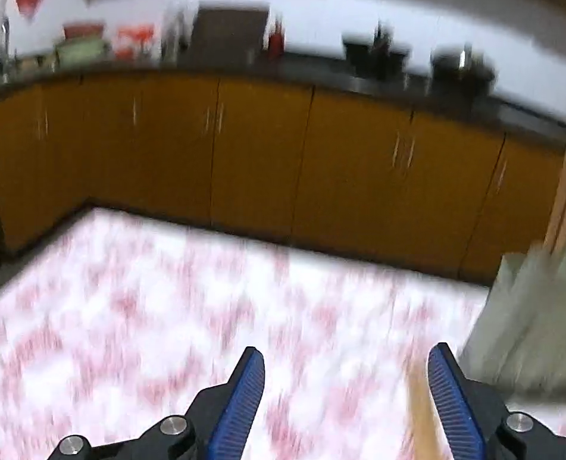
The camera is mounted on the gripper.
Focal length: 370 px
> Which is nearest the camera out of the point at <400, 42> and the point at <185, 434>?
the point at <185, 434>
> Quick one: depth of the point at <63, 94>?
approx. 4.7ft
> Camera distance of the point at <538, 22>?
approx. 4.4ft
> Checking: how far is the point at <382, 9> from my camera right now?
approx. 5.2ft
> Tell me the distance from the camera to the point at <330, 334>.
approx. 1.1ft
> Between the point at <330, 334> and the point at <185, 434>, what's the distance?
approx. 0.9ft
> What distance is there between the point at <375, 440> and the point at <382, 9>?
approx. 6.2ft
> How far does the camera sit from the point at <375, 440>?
approx. 0.7ft
